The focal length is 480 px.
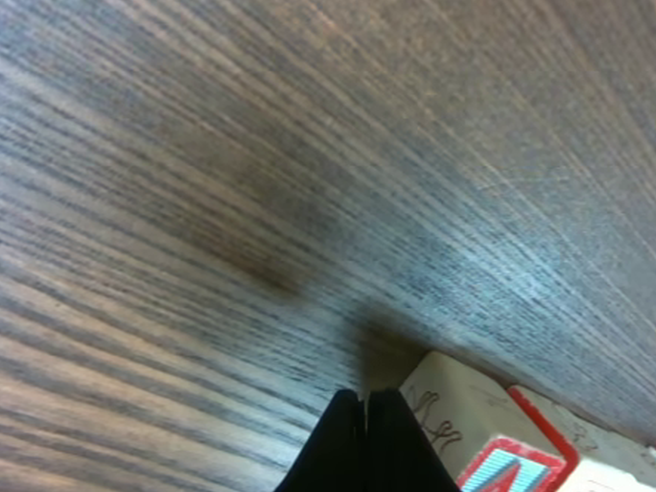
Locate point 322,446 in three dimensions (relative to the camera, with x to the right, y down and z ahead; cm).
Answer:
(-0.1, 2.9, 6.9)

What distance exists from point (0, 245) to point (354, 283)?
0.214ft

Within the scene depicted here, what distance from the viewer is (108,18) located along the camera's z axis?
0.08 m

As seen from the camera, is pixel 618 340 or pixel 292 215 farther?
pixel 618 340

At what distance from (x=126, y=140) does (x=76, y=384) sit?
5.0 centimetres

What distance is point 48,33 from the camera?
2.94 inches

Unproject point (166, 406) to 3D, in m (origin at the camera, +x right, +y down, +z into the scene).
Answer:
(-0.035, 0.035, 0.107)

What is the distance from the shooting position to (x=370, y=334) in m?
0.12

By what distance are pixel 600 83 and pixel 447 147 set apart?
0.04 m

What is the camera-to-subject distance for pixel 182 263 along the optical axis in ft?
0.31

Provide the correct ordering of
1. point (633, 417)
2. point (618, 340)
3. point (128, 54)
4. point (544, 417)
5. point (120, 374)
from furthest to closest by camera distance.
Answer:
point (633, 417)
point (618, 340)
point (544, 417)
point (120, 374)
point (128, 54)

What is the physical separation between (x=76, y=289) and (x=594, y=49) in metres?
0.12

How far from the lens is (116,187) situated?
0.09m

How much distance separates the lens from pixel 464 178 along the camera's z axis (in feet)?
0.34

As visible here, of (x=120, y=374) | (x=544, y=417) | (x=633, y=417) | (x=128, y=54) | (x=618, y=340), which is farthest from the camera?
(x=633, y=417)

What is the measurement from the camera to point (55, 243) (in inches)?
3.45

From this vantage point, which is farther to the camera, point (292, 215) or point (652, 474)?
point (652, 474)

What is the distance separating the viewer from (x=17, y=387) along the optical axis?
9.7cm

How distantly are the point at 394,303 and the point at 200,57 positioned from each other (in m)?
0.07

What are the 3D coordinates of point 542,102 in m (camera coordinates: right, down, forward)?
(0.048, -0.032, 0.102)

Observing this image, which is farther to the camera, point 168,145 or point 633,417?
point 633,417

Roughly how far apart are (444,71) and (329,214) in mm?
36

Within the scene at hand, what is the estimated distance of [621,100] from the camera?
0.352 ft
